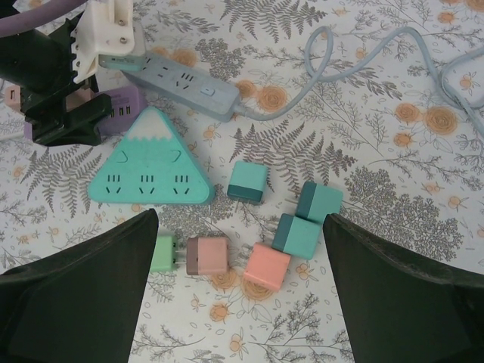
Prompt: So in this shot, is the teal triangular socket right or left of the teal plug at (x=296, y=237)?
A) left B) right
Response: A

Prompt: Someone wants to drag the purple power strip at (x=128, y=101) to the teal plug. Do they drag it right or left in the picture?
A) left B) right
Response: B

Prompt: which way does the teal plug move in the image to get to the teal triangular socket, up or down?
A) down B) up
Response: B

Prompt: To put the teal plug at the purple power strip, which way in the frame must it move? Select up or down.
A) up B) down
Response: A

Prompt: With fingers that open to 4 in, is the teal plug too wide for the gripper to close around it?
A) No B) Yes
Response: A

